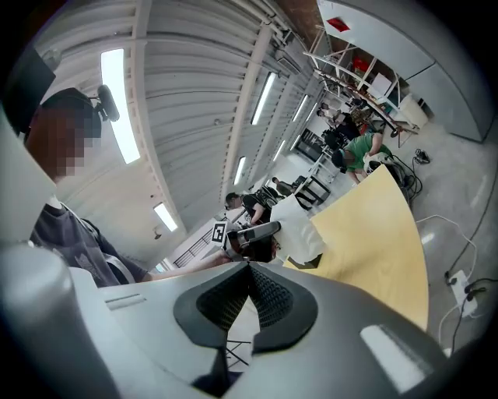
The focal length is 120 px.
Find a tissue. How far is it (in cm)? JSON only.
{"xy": [302, 225], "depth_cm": 22.8}
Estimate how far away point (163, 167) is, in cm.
183.9
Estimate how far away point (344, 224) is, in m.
0.393
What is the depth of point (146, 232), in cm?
236.1
